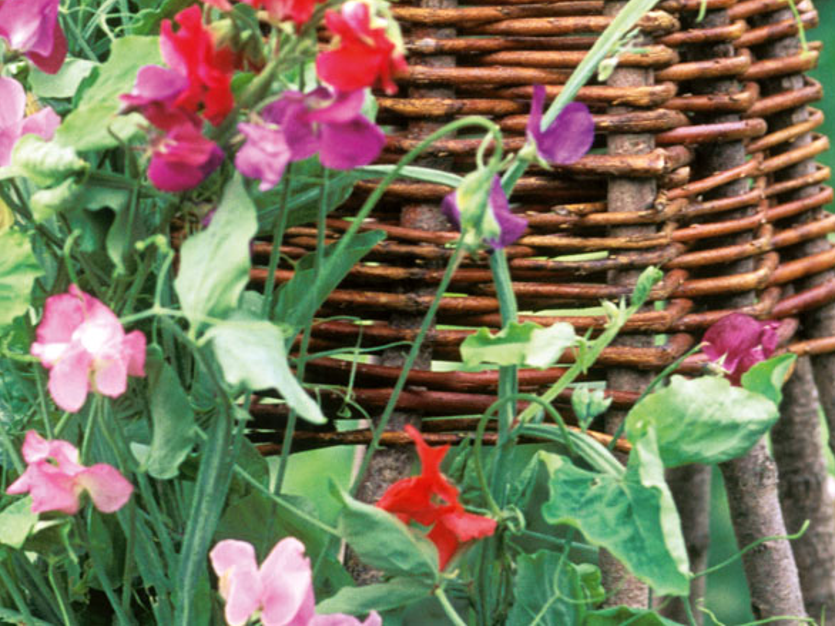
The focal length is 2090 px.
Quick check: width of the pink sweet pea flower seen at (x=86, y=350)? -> 39mm
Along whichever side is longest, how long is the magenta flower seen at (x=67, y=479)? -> 38mm
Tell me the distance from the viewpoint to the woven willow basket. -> 834mm
